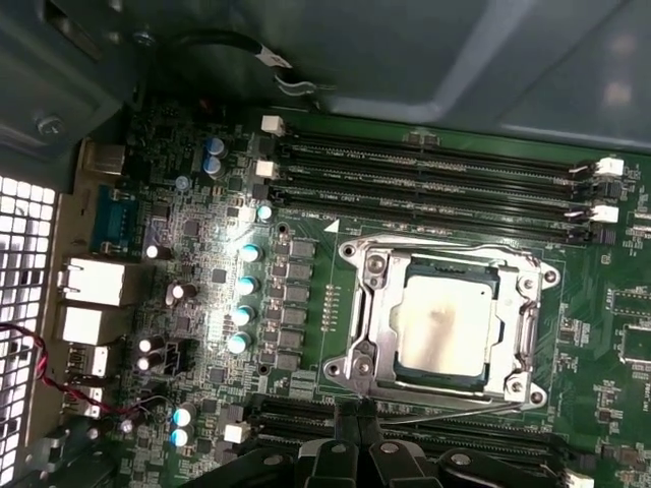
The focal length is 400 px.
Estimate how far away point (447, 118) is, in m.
0.182
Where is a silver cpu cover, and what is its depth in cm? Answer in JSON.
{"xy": [444, 320], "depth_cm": 17.9}
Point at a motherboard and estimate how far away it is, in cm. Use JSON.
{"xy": [451, 277], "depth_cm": 18.2}
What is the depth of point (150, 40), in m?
0.140
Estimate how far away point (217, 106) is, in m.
0.191
